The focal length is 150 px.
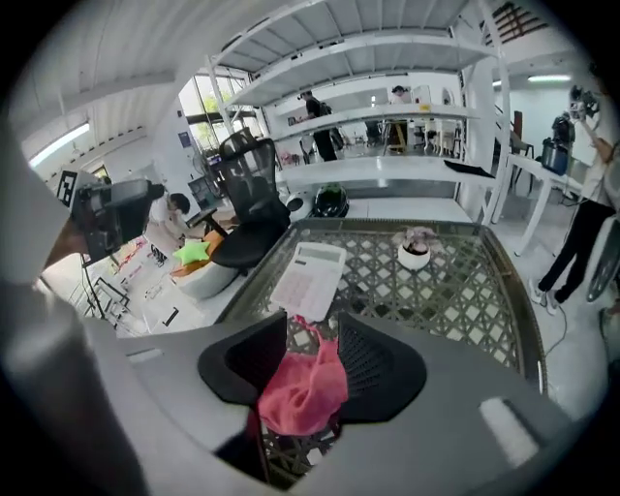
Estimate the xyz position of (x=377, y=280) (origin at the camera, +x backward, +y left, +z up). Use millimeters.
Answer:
(-282, -135, -77)

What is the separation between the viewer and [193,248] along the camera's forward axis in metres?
1.243

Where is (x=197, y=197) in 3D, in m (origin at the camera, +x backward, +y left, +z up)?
(-3.177, 3.012, 1.212)

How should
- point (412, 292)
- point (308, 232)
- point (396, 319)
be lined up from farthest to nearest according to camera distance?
1. point (308, 232)
2. point (412, 292)
3. point (396, 319)

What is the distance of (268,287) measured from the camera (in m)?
0.337

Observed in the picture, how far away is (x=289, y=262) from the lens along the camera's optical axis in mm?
396

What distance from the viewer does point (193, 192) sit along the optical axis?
3066 mm

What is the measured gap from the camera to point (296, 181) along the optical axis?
43.84 inches

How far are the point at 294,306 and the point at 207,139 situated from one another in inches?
221.19

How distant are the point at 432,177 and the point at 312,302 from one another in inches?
41.37

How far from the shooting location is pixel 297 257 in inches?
13.21

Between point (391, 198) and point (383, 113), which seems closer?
point (383, 113)

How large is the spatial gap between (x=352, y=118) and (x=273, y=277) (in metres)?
0.941

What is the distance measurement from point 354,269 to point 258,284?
9.27 inches

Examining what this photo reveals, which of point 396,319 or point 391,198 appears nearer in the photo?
point 396,319

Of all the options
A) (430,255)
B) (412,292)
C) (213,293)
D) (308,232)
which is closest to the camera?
(412,292)

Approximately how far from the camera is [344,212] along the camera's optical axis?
4.403 feet

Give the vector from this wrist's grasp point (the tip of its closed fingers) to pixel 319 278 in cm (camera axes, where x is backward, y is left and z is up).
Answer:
(-17.7, -2.2, -1.7)

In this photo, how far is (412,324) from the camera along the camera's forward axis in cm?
19.6

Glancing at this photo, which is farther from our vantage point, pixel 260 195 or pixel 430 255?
pixel 260 195

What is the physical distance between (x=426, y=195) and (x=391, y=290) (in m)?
1.576

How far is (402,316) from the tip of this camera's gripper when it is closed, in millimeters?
207

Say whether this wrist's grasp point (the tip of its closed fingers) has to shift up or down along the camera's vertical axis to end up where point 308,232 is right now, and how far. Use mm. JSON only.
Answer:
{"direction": "up", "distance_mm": 89}

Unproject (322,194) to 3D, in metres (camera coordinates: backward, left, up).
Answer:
(-1.367, -0.101, 0.473)

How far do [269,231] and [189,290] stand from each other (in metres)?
1.043

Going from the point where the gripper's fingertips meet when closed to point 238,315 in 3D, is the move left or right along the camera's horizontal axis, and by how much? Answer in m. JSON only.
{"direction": "left", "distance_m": 0.154}

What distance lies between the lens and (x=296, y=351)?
21.6cm
